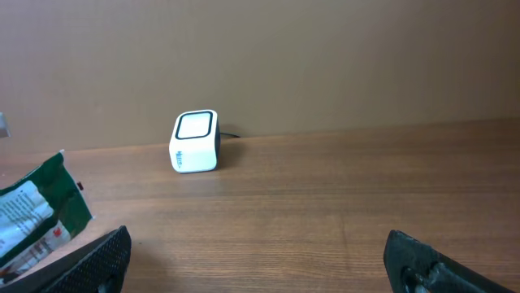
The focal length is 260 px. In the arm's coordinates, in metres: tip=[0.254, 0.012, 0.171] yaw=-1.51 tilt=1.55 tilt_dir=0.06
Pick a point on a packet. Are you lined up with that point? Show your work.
Packet: at (36, 213)
Spot straight below the gripper: below the image
Gap right in the image ≈ -0.178 m
Gap up in the image ≈ 0.087 m
Image right, in the arm's axes = (cos(yaw), sin(yaw)) = (cos(-1.51), sin(-1.51)) = (0.061, -0.998)
Image up, in the arm's axes = (-sin(yaw), cos(yaw)) = (0.998, 0.061)
Move = gap right · image right + gap up · image up = -0.178 · (0.061, -0.998) + 0.087 · (0.998, 0.061) = (0.076, 0.183) m
New position = tip + move = (0.254, 0.012) + (0.076, 0.183) = (0.330, 0.195) m
Length of the move = √(0.076² + 0.183²) = 0.198 m
Lined up (within 0.02 m)? 0.198 ≥ 0.02, so no
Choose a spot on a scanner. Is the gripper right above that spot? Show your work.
Scanner: at (195, 142)
Spot straight below the gripper: below the image
Gap right in the image ≈ -0.137 m
Gap up in the image ≈ 0.385 m
Image right, in the arm's axes = (cos(yaw), sin(yaw)) = (cos(-1.51), sin(-1.51)) = (0.061, -0.998)
Image up, in the arm's axes = (-sin(yaw), cos(yaw)) = (0.998, 0.061)
Move = gap right · image right + gap up · image up = -0.137 · (0.061, -0.998) + 0.385 · (0.998, 0.061) = (0.376, 0.160) m
New position = tip + move = (0.254, 0.012) + (0.376, 0.160) = (0.630, 0.172) m
Length of the move = √(0.376² + 0.160²) = 0.409 m
Lined up (within 0.02 m)? 0.409 ≥ 0.02, so no
